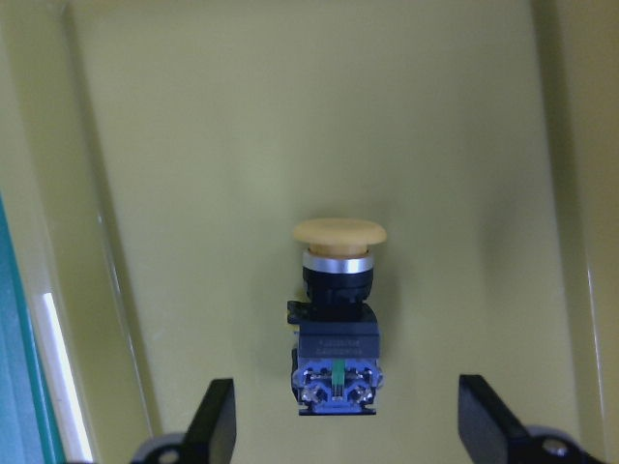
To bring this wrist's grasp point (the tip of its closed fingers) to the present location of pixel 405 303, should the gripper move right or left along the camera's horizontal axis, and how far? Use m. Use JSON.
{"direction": "right", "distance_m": 0.031}

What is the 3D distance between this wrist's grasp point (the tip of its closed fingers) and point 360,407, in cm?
2.5

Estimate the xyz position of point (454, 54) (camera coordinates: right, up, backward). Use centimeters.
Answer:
(6.2, 7.7, -19.8)

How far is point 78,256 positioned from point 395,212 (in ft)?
0.44

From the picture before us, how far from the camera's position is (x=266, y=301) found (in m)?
0.20

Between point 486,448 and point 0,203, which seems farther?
point 0,203

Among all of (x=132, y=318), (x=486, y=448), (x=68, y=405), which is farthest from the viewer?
(x=132, y=318)

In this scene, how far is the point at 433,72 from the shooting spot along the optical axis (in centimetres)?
19.8

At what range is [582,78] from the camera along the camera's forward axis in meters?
0.20

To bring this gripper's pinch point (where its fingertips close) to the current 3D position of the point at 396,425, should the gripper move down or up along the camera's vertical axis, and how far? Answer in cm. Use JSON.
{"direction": "down", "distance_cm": 3.4}

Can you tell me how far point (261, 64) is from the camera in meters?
0.19

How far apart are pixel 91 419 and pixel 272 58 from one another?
0.17 metres

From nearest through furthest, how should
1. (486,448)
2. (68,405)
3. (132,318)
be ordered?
(486,448) → (68,405) → (132,318)

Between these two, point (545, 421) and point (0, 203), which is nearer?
point (0, 203)

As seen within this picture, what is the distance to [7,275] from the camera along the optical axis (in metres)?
0.20

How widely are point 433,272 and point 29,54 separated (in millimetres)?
189

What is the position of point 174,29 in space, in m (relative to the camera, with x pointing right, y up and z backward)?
(-0.060, 0.085, -0.191)

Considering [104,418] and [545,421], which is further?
[545,421]

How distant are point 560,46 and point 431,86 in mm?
61

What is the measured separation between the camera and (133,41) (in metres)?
0.19

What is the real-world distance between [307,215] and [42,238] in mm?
105

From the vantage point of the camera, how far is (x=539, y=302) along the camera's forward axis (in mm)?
211

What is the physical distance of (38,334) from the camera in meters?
0.17

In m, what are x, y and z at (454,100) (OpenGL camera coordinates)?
(0.062, 0.058, -0.200)

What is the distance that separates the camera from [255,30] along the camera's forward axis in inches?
7.58

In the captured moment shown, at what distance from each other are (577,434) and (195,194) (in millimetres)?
216

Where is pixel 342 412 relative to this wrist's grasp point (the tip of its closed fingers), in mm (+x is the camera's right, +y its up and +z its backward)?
(0, -13, -20)
